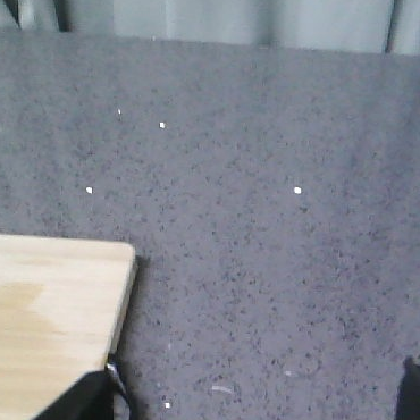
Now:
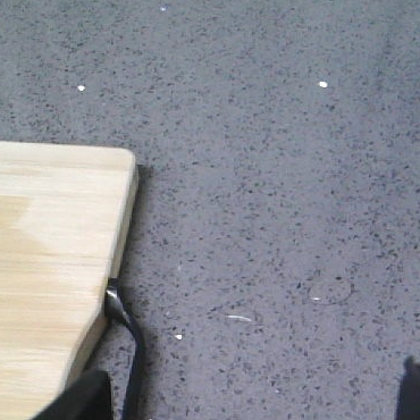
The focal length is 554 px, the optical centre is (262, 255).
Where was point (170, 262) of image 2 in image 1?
[162, 340]
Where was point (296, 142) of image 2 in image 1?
[274, 238]
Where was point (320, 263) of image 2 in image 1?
[292, 342]
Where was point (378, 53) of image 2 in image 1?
[345, 165]
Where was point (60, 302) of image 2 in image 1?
[66, 373]
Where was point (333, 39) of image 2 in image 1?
[306, 152]
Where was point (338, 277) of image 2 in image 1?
[308, 354]
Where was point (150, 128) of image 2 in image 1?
[148, 225]
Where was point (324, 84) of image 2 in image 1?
[298, 190]
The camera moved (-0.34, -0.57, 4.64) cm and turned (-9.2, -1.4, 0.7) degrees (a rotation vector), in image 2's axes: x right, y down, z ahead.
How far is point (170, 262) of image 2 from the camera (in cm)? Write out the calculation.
In image 1: (162, 340)
Lens distortion: small
With the camera's turn undone = (162, 340) rotated by (9.2, 1.4, -0.7) degrees = (178, 251)
Parallax in y = 251 - 262 = -11 px
Pixels from centre = 251 - 255 = -4 px
Depth = (focal length * move down - pixels from centre * move ahead) / parallax = (554 * (-0.57) - (-4) * 4.64) / (-11) = (-315.78 - (-18.56)) / (-11) = -297.22 / (-11) = 27.0 cm
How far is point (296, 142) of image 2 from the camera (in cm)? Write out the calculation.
In image 1: (274, 238)
Lens distortion: small
With the camera's turn undone = (274, 238) rotated by (9.2, 1.4, -0.7) degrees = (287, 147)
Parallax in x = 287 - 296 = -9 px, too small to triangulate
Depth ~ 33.0 cm
